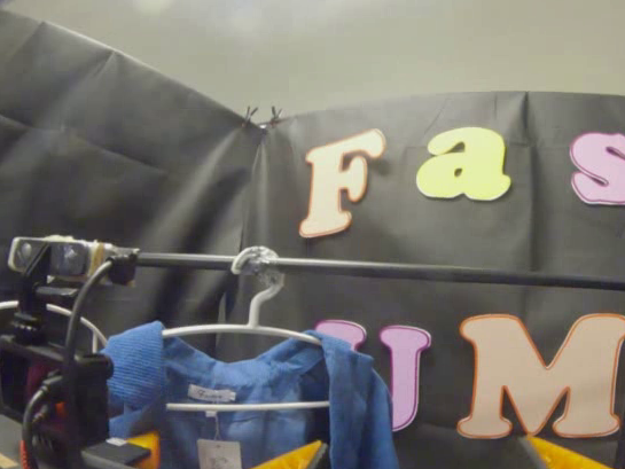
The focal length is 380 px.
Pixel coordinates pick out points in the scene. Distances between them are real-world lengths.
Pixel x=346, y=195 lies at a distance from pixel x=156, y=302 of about six hundred seventeen millimetres.
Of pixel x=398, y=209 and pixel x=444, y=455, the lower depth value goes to pixel x=444, y=455.
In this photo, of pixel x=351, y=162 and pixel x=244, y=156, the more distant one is pixel x=244, y=156.
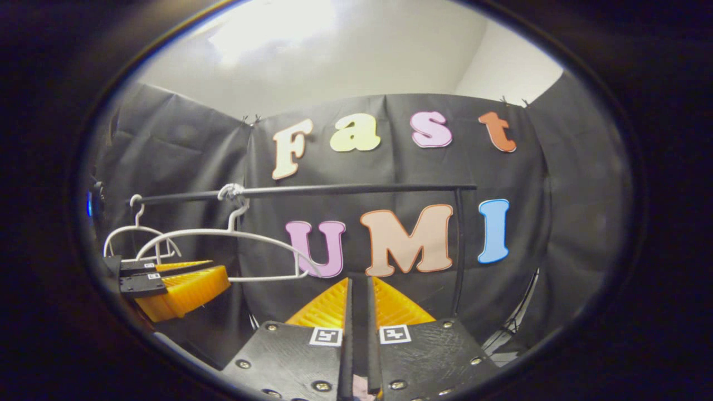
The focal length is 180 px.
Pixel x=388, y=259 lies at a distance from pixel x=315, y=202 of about four hundred fourteen millimetres.
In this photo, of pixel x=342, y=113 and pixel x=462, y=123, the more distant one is pixel x=342, y=113.
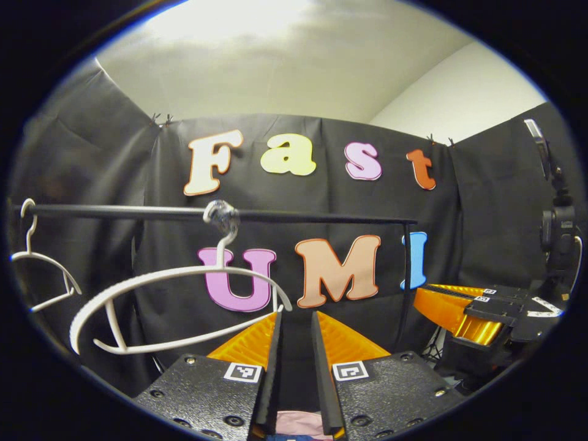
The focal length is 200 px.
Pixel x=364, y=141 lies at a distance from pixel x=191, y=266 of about one thousand four millimetres.
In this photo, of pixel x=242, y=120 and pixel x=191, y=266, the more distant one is pixel x=242, y=120.
